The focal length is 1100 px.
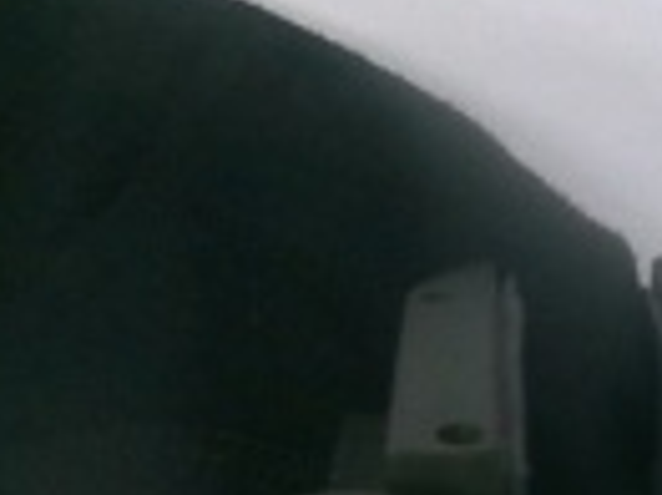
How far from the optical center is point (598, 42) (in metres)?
0.139

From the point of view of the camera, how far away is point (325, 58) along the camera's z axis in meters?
0.130

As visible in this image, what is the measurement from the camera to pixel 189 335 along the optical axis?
0.120 meters

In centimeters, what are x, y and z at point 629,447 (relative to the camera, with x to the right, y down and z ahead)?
(2.6, 1.7, 9.3)

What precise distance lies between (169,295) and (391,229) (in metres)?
0.026

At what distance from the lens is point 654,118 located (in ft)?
0.431

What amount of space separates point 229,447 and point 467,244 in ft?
0.102

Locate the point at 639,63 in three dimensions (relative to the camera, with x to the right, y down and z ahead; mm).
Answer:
(39, -23, 136)

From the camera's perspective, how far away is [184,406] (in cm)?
11.5

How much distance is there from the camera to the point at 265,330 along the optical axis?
117 mm

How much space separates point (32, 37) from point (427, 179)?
0.211ft

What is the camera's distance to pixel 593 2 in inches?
5.59

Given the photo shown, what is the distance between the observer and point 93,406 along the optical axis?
11.8cm

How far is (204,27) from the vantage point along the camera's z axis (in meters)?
0.141

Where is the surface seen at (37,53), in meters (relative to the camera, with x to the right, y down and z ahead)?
(-0.037, -0.025, 0.151)

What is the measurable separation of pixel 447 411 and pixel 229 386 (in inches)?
1.65
